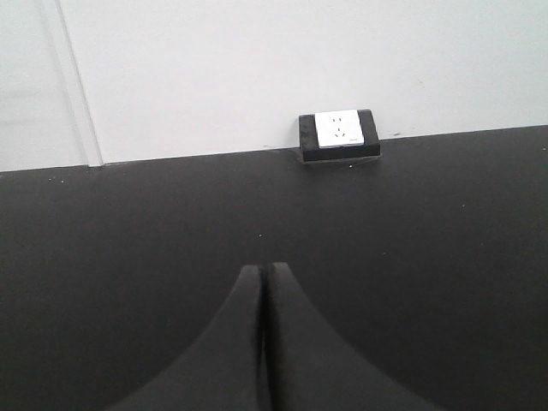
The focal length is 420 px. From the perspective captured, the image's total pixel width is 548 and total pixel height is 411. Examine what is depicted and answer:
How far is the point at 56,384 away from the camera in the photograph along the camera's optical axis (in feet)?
1.235

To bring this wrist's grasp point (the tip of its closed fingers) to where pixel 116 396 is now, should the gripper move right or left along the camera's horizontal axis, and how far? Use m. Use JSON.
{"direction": "left", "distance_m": 0.126}

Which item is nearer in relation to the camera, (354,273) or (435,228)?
(354,273)

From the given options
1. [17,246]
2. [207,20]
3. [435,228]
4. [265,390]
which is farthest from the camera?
[207,20]

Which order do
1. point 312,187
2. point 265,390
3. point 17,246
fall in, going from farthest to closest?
point 312,187 → point 17,246 → point 265,390

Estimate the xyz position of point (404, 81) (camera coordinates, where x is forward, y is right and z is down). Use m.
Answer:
(0.832, 0.275, -0.206)

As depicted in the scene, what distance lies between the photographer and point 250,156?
85.6cm

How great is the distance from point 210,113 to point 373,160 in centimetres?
33.5

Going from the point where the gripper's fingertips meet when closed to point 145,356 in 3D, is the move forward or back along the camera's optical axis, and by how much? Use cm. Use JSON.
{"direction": "forward", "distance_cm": 27.7}

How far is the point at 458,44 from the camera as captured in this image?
2.636 feet

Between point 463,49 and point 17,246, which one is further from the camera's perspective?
point 463,49

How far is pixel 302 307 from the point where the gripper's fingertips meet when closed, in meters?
0.031

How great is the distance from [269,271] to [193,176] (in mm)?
688

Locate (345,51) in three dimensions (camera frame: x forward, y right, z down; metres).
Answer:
(0.806, 0.155, -0.257)

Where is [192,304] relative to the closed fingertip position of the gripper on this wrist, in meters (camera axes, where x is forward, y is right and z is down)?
(0.338, -0.078, 0.098)

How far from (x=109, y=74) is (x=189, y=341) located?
59.0 cm

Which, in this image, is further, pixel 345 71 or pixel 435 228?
pixel 345 71

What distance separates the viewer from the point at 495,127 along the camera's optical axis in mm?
874

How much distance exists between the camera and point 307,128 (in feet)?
2.695

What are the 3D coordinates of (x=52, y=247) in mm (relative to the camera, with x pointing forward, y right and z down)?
(593, -295, 86)

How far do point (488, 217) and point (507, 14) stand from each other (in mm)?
443

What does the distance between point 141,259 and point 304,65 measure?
48.6 centimetres

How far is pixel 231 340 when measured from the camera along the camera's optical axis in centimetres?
7.8

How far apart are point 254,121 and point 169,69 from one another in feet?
0.628

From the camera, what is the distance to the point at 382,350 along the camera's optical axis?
1.242ft

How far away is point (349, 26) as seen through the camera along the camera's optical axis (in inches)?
30.99

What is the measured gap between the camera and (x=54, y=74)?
81.2cm
